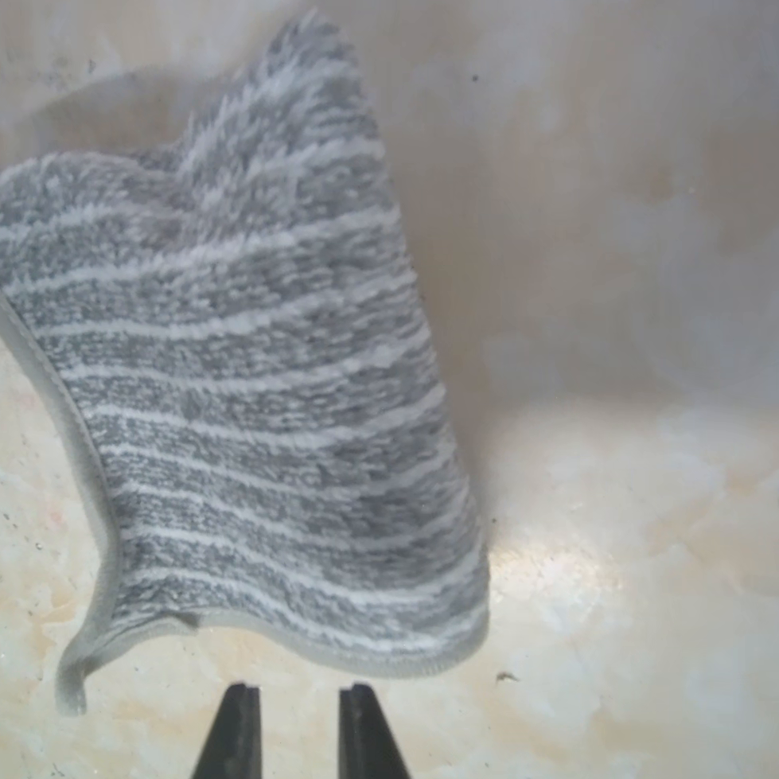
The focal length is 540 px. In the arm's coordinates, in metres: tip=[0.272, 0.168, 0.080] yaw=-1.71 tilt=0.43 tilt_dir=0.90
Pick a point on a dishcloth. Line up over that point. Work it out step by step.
Dishcloth: pixel (190, 282)
Going straight down, the gripper lands at: (362, 599)
Error right in the picture ≈ -0.037 m
Error up in the picture ≈ 0.063 m
Picture right, in the arm's axes = (cos(yaw), sin(yaw)) = (cos(-1.71), sin(-1.71)) = (-0.139, -0.990)
Picture up, in the arm's axes = (-sin(yaw), cos(yaw)) = (0.990, -0.139)
Move = error right · picture right + error up · picture up = -0.037 · (-0.139, -0.990) + 0.063 · (0.990, -0.139) = (0.068, 0.028) m
Goal = tip + move = (0.272, 0.168) + (0.068, 0.028) = (0.340, 0.196) m
Length of the move = √(0.068² + 0.028²) = 0.074 m
Lined up already (within 0.02 m)? 0.074 ≥ 0.02, so no
